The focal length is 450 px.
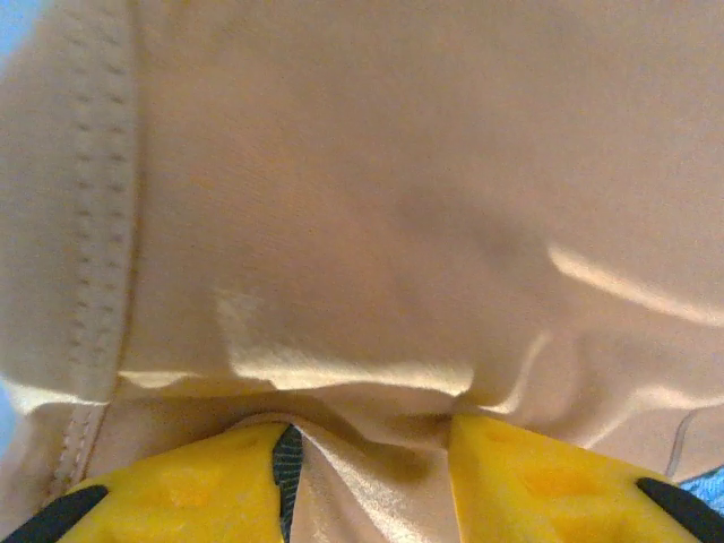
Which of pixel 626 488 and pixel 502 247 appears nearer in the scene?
pixel 626 488

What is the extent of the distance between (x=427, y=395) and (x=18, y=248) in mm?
75

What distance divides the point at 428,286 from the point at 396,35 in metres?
0.045

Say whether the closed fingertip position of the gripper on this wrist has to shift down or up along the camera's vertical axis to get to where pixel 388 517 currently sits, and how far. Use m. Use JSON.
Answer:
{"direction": "down", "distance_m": 0.023}

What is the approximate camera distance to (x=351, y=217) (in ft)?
0.259

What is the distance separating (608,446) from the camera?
0.391 feet

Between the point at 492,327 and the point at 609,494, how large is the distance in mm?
38

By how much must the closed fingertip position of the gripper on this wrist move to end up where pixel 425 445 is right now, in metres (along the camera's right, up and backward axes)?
(0.013, -0.004, -0.005)

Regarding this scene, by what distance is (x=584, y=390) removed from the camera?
109 mm

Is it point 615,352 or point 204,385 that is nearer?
point 204,385

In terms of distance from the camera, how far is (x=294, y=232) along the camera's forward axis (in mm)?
75

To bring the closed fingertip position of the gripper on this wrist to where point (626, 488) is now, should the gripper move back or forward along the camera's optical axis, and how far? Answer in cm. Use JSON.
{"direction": "back", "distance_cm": 3.2}

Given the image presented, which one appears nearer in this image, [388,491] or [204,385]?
[204,385]

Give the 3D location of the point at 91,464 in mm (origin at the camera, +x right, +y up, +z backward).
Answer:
(-48, -34, -77)

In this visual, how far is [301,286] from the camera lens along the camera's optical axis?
0.078 meters

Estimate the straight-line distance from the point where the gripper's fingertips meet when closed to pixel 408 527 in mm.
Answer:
32

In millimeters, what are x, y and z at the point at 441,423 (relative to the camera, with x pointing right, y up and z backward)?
(17, -33, -96)

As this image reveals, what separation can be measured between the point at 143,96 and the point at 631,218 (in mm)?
99

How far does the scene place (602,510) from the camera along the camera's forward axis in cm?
5.8

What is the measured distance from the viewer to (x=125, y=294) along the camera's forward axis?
0.241 ft

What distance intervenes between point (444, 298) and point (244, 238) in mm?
41

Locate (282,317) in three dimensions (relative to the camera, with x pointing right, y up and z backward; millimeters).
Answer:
(-14, -8, -78)

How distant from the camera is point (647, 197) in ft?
0.319

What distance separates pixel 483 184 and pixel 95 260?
69 millimetres

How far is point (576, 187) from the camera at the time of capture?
92 millimetres

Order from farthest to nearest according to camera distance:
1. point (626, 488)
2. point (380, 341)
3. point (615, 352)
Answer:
point (615, 352), point (380, 341), point (626, 488)

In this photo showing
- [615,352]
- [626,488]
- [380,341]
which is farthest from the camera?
[615,352]
